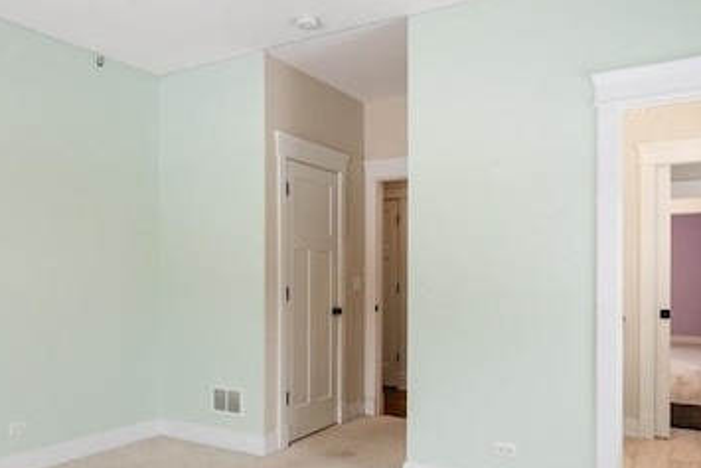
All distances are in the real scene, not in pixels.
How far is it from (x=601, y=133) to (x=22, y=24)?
11.2 feet

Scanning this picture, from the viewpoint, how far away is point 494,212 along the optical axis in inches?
128

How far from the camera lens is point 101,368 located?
4023 millimetres

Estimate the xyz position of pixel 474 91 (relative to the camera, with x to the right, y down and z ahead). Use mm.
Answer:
(682, -785, 3337)

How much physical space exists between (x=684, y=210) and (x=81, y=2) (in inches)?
300

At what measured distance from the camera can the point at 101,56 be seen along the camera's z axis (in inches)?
162

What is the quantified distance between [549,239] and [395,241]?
3.37 metres

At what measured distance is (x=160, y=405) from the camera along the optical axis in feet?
14.5

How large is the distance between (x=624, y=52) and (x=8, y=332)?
3740 millimetres

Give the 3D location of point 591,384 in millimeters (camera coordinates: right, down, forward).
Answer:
(1185, 745, 2971)

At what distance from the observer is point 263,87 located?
4101 mm

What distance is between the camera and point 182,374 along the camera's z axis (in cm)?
434

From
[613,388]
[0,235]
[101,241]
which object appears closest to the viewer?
[613,388]

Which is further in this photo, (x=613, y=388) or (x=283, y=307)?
(x=283, y=307)

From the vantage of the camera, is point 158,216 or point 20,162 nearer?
point 20,162

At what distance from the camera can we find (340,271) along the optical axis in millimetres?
4878

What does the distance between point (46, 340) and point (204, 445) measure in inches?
51.3

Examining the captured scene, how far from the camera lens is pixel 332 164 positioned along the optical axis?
4803 mm

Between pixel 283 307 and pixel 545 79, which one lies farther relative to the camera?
pixel 283 307

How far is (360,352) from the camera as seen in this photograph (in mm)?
5199

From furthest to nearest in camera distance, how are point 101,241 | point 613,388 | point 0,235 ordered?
point 101,241 → point 0,235 → point 613,388

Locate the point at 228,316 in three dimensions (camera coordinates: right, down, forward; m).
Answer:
(-0.88, 0.59, 4.17)

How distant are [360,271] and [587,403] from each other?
8.39 ft
